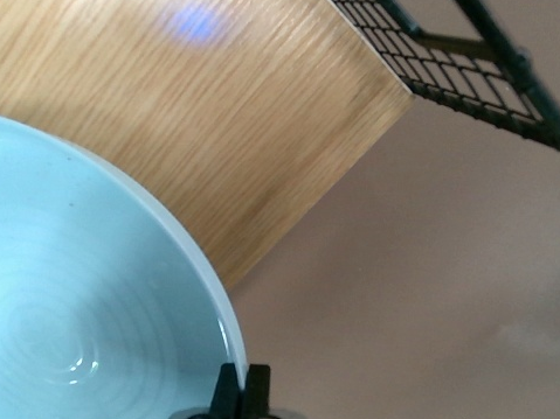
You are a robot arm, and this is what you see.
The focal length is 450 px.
how far away is the surface at x=398, y=41 from the camera in this shot
Answer in centimetres. Number only.
19.4
Which is nearer in depth, the surface at x=489, y=197 or the surface at x=283, y=95?
surface at x=283, y=95
Find the depth of the surface at x=403, y=365. Answer in centimetres. Number only.
47.3
depth of the surface at x=374, y=259
Answer in centimetres. Number only.
41.4
Is the surface at x=359, y=154 nearer the camera than the surface at x=378, y=242 is?
yes
